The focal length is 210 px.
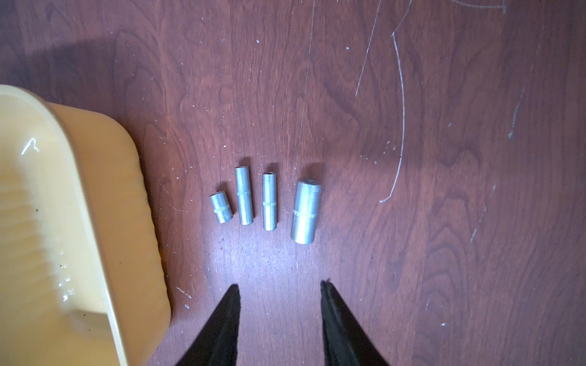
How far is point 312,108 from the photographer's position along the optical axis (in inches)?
6.26

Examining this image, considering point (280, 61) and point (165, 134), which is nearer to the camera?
point (280, 61)

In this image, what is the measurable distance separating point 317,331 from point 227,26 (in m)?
0.257

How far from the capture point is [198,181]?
187 mm

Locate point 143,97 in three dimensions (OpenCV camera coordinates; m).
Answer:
(-0.125, -0.069, 0.182)

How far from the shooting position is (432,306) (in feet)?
0.556

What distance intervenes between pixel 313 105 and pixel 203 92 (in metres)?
0.093

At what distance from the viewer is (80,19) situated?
0.180 metres

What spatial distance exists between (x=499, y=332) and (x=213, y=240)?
249mm

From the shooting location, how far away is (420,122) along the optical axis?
0.485 ft

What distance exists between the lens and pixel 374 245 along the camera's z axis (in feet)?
0.555

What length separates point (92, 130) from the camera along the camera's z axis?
154 millimetres

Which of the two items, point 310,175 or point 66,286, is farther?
point 66,286

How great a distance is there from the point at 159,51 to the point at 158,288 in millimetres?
196

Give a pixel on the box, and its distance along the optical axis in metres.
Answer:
(105,221), 0.147 metres

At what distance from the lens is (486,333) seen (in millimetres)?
166

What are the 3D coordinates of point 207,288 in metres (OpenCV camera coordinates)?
(-0.076, 0.101, 0.205)
